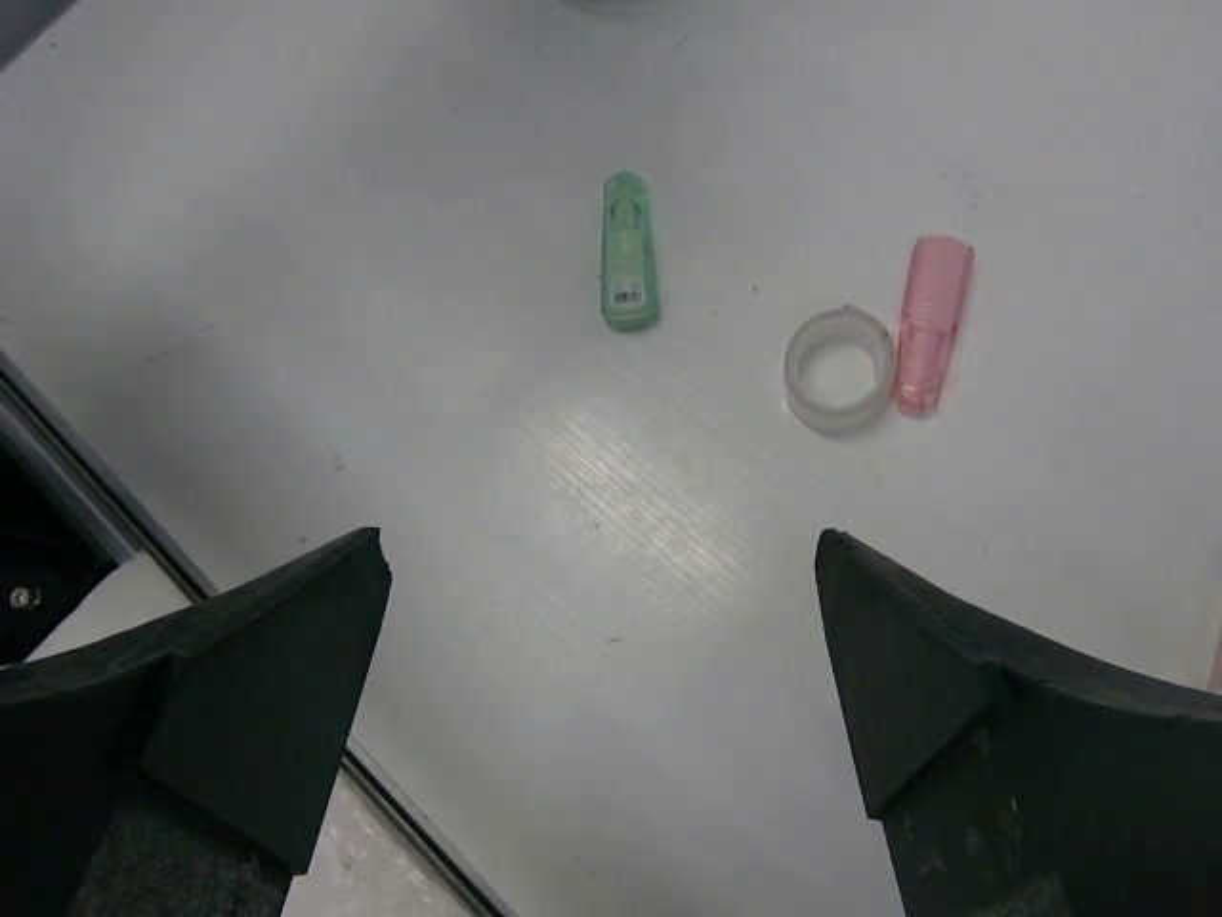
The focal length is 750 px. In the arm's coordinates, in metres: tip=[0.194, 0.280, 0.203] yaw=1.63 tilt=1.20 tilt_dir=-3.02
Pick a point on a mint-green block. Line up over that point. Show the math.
Mint-green block: at (629, 255)
Spot straight below the gripper: (691, 633)
Gap right in the picture ≈ -0.024 m
Gap up in the picture ≈ 0.179 m
Picture right, in the arm's axes = (cos(yaw), sin(yaw)) = (cos(1.63), sin(1.63)) = (-0.059, 0.998)
Picture up, in the arm's axes = (-sin(yaw), cos(yaw)) = (-0.998, -0.059)
Move = gap right * picture right + gap up * picture up = -0.024 * (-0.059, 0.998) + 0.179 * (-0.998, -0.059) = (-0.177, -0.035) m
Goal = tip + move = (0.194, 0.280) + (-0.177, -0.035) = (0.017, 0.245) m
Distance to move = sqrt((-0.177)^2 + (-0.035)^2) = 0.180 m
Lined up before the move (within 0.02 m)? 0.180 >= 0.02, so no
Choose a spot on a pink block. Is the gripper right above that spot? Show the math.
Pink block: at (930, 319)
Spot straight below the gripper: (691, 633)
Gap right in the picture ≈ 0.112 m
Gap up in the picture ≈ 0.134 m
Picture right, in the arm's axes = (cos(yaw), sin(yaw)) = (cos(1.63), sin(1.63)) = (-0.059, 0.998)
Picture up, in the arm's axes = (-sin(yaw), cos(yaw)) = (-0.998, -0.059)
Move = gap right * picture right + gap up * picture up = 0.112 * (-0.059, 0.998) + 0.134 * (-0.998, -0.059) = (-0.140, 0.104) m
Goal = tip + move = (0.194, 0.280) + (-0.140, 0.104) = (0.054, 0.384) m
Distance to move = sqrt((-0.140)^2 + 0.104^2) = 0.174 m
Lined up (within 0.02 m)? 0.174 >= 0.02, so no
